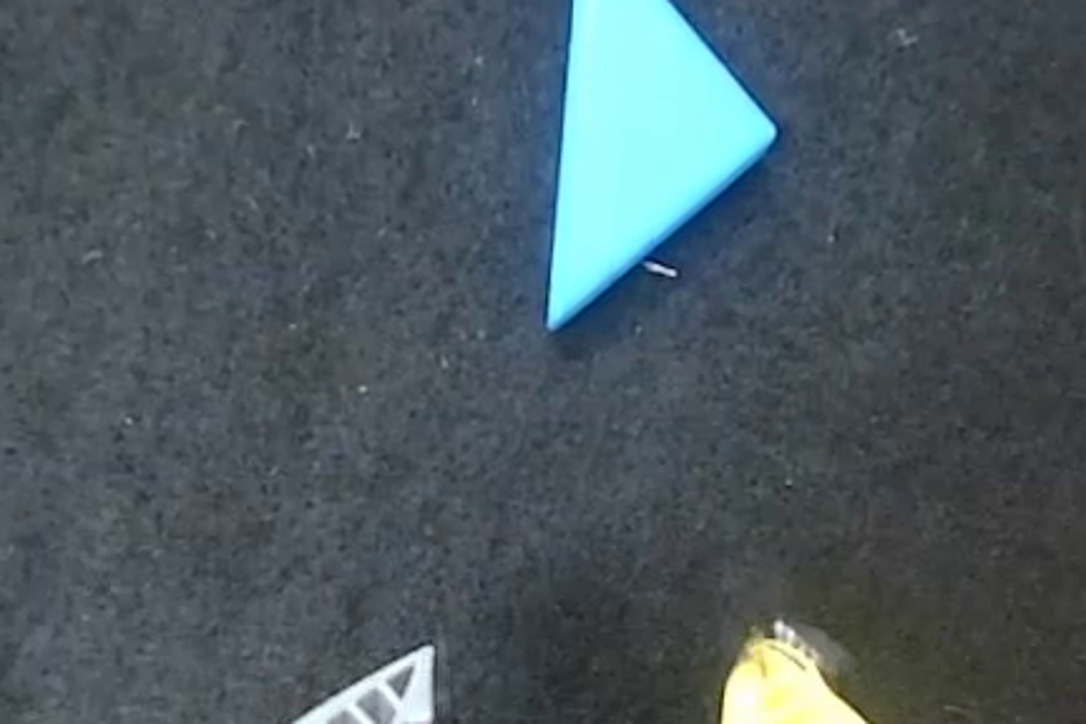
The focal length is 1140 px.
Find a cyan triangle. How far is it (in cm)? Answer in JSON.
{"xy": [647, 126], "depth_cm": 13.6}
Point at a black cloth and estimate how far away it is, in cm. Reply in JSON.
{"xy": [33, 300], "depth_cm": 14.5}
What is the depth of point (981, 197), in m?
0.141
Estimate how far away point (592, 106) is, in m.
0.136
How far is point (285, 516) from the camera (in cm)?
14.4
